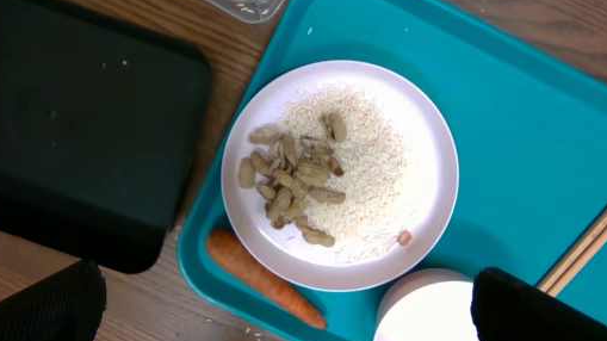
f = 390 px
If this photo were printed as a transparency, would the teal tray located at (557,137) appear on the left or right when viewed face-up?
[A] left
[B] right
Answer:
[B]
If the black tray located at (56,103) swapped spots with whatever lies at the centre of the frame, would the centre item head left or right?
[A] left
[B] right
Answer:
[A]
